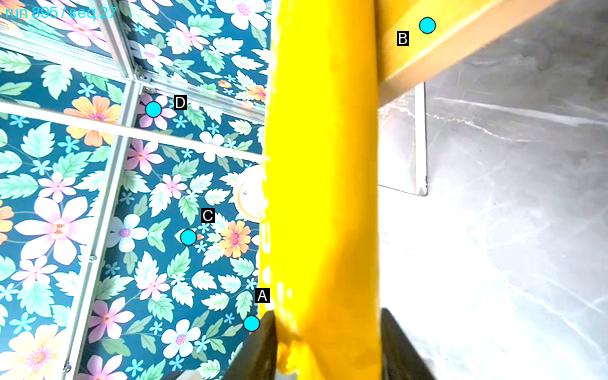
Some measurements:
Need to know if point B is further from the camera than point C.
no
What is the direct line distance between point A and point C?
approximately 30.9 centimeters
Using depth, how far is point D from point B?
approximately 79.4 centimeters
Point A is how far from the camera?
approximately 75.1 centimeters
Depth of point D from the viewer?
approximately 69.6 centimeters
